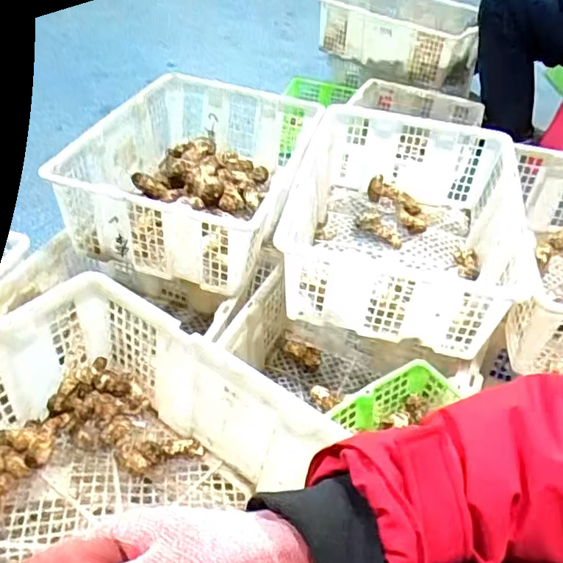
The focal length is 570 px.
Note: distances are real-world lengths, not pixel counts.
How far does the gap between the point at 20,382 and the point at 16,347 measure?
5.0cm

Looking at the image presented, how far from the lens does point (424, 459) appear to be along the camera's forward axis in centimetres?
31.0

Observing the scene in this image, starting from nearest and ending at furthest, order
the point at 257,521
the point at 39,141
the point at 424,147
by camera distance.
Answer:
the point at 257,521
the point at 424,147
the point at 39,141

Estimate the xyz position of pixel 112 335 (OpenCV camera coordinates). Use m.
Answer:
(-0.215, 0.068, 0.725)

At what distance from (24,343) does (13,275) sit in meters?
0.31

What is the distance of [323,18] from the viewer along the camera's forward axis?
1.70 metres

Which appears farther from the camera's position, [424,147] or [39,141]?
[39,141]

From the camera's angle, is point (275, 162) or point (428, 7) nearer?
point (275, 162)

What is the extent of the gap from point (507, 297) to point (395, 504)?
0.51m

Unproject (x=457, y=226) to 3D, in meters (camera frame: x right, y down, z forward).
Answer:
(0.336, -0.106, 1.092)

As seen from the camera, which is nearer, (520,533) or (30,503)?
(520,533)

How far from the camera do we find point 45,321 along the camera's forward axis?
670mm

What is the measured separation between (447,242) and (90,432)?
2.257 feet

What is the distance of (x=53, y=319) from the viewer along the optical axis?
26.81 inches

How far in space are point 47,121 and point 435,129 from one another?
111.0 cm

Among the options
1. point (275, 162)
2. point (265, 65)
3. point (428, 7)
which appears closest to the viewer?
point (275, 162)

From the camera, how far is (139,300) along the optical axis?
0.67m

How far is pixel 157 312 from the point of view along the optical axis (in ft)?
2.14

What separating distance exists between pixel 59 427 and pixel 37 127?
3.815ft

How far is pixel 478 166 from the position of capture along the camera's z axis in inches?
42.70

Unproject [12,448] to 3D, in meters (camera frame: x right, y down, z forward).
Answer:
(-0.307, 0.191, 0.652)

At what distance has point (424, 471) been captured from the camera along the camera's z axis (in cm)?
30.8

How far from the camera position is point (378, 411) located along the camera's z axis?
72.2 cm
